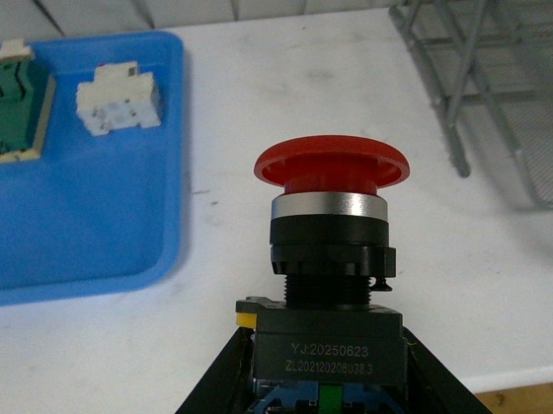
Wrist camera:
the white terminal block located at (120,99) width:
0.082 meters
